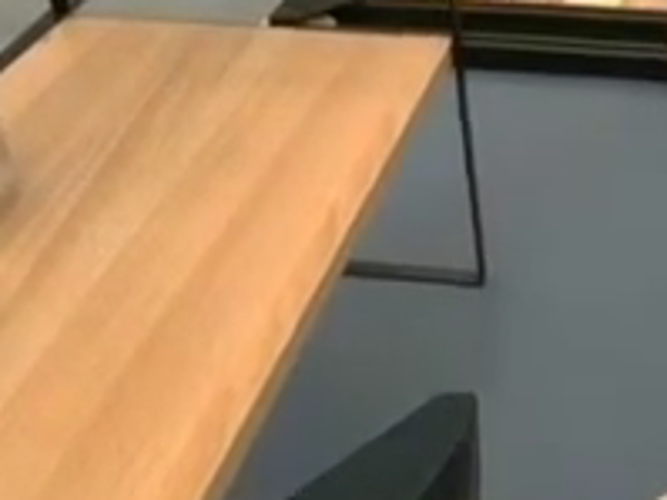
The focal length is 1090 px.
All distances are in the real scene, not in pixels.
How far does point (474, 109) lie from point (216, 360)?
429mm

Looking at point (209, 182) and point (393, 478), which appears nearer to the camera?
point (393, 478)

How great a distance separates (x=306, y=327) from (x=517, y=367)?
0.658ft

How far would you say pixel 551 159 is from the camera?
681 millimetres

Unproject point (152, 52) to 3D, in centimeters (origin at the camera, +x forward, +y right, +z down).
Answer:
(53.4, -8.0, -9.2)

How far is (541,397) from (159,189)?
8.25 inches

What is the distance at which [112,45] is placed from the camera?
54.1 cm

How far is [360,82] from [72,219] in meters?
0.136

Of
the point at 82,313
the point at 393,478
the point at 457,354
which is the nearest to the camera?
the point at 393,478

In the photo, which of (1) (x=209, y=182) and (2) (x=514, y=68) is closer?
(1) (x=209, y=182)

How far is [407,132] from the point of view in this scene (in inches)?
18.03

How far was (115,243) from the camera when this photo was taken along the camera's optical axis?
0.415 metres

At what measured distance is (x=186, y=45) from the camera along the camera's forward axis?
1.749ft

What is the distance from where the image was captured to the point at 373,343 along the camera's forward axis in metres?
0.575

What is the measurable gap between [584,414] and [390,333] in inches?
4.65

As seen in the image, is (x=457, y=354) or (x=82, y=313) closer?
(x=82, y=313)

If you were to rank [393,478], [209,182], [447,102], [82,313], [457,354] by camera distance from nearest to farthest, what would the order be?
1. [393,478]
2. [82,313]
3. [209,182]
4. [457,354]
5. [447,102]

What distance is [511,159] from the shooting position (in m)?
0.688

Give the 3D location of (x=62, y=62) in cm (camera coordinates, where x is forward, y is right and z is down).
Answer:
(53.4, -12.0, -8.6)

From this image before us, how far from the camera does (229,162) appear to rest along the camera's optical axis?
1.473ft

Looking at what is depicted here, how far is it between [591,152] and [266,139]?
11.40 inches

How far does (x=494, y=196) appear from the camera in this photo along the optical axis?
65.9 cm

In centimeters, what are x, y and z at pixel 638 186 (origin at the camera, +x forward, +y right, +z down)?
(64.5, 18.7, -3.9)
